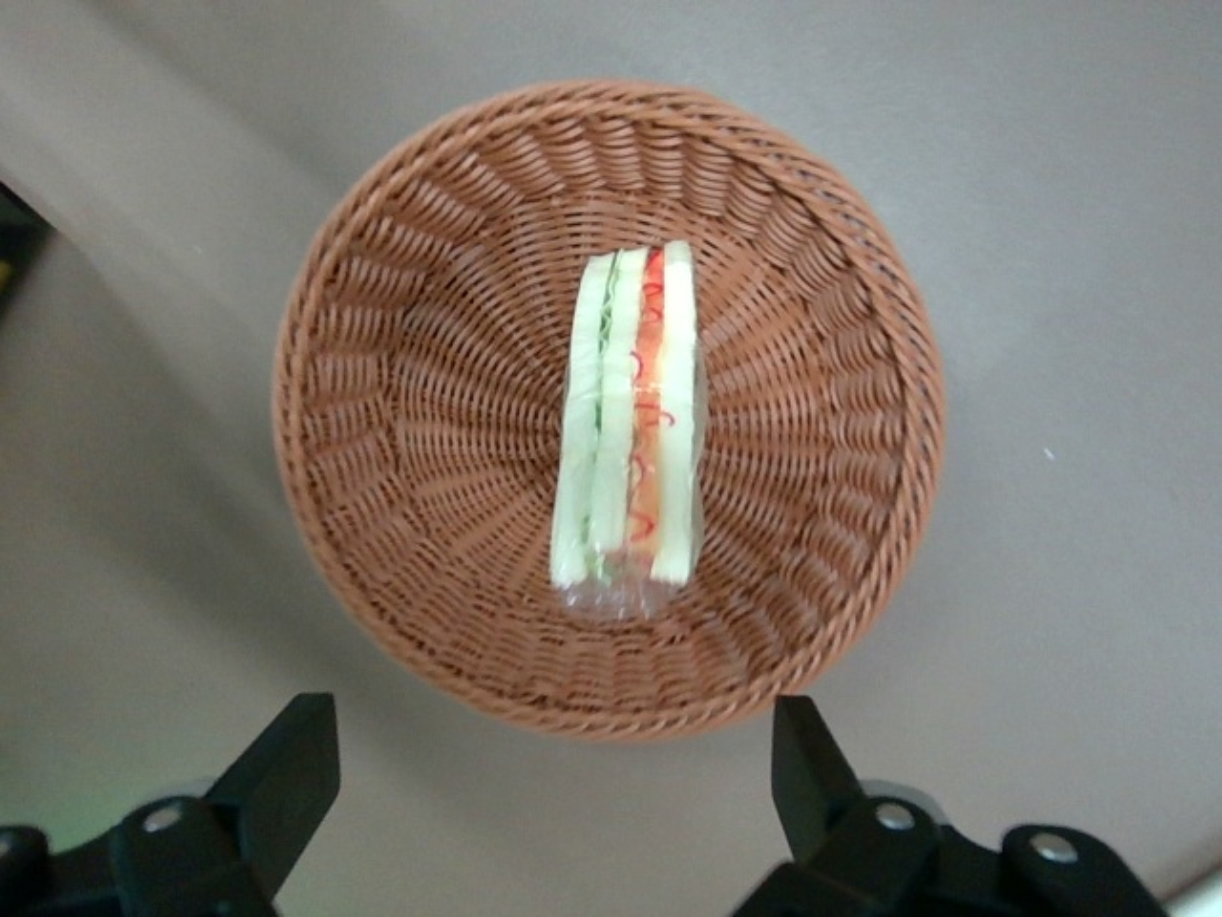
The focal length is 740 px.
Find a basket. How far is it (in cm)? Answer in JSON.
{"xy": [401, 459], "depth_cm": 38.1}
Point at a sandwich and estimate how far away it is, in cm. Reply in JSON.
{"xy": [629, 440], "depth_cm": 27.2}
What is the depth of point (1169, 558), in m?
0.359
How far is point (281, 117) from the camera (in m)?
0.353
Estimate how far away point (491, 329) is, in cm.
35.5
